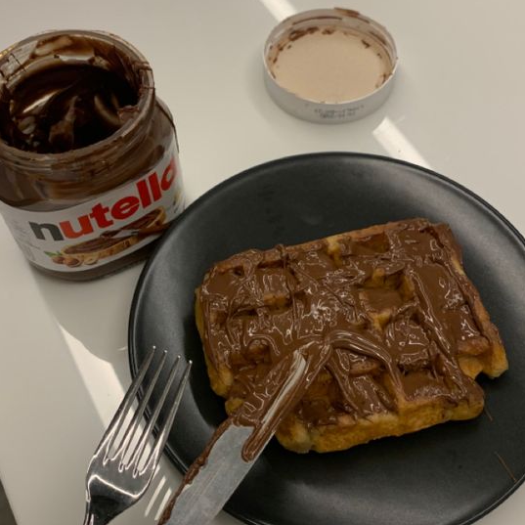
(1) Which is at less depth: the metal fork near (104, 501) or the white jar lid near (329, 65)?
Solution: the metal fork
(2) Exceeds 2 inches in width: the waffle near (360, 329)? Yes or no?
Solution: yes
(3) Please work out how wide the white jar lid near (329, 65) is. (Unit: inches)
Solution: 2.8 inches
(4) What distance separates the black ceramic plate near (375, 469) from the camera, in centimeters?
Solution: 43.9 centimeters
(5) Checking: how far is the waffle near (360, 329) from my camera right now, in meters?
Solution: 0.454 meters
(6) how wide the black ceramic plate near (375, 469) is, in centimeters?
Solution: 18.5 centimeters
